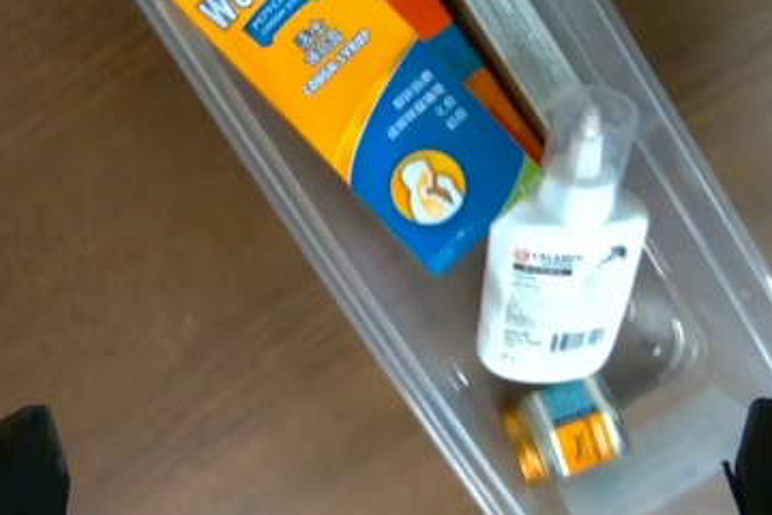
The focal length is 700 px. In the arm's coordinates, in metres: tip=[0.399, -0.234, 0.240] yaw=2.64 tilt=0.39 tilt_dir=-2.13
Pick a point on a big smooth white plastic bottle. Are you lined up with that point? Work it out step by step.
Big smooth white plastic bottle: pixel (565, 247)
Where the gripper would land: (392, 229)
Gap right in the image ≈ 0.066 m
Gap up in the image ≈ 0.003 m
Image right, in the arm's axes = (cos(yaw), sin(yaw)) = (cos(2.64), sin(2.64)) = (-0.877, 0.481)
Image up, in the arm's axes = (-sin(yaw), cos(yaw)) = (-0.481, -0.877)
Move = gap right × image right + gap up × image up = 0.066 × (-0.877, 0.481) + 0.003 × (-0.481, -0.877) = (-0.059, 0.029) m
Goal = tip + move = (0.399, -0.234) + (-0.059, 0.029) = (0.340, -0.205) m
Length of the move = √((-0.059)² + 0.029²) = 0.066 m
Lined up (within 0.02 m)? 0.066 ≥ 0.02, so no
